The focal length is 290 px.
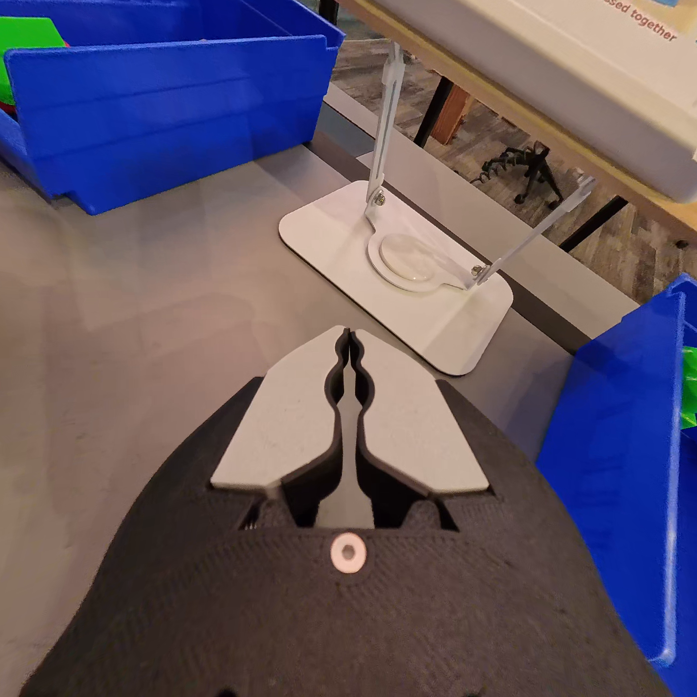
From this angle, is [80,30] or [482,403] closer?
[482,403]

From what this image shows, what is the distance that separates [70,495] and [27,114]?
0.20 meters

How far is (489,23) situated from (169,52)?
0.19 metres

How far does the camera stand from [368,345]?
0.11 meters

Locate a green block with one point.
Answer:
(688,392)

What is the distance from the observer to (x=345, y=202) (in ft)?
1.06

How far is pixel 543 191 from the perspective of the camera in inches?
95.78

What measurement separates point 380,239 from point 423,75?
3.90m

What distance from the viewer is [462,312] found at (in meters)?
0.29

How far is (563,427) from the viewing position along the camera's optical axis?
0.757ft

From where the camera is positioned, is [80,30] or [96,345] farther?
[80,30]

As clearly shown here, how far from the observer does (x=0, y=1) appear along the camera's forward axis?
0.793 ft

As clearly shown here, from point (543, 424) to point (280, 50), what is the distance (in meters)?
0.39

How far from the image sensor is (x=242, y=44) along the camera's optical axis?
0.711ft

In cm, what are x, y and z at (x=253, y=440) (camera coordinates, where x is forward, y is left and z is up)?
(7.5, 2.4, -2.3)

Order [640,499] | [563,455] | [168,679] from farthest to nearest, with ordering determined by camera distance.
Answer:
1. [563,455]
2. [640,499]
3. [168,679]

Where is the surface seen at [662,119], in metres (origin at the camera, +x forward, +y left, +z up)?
(0.119, -0.127, 0.093)

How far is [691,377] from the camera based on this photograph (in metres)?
0.21

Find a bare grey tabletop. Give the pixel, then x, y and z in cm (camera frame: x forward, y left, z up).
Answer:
(124, 339), at (19.0, 14.5, 0.6)

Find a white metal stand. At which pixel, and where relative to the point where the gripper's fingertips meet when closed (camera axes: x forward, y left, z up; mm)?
(396,260), offset (140, -46, 78)
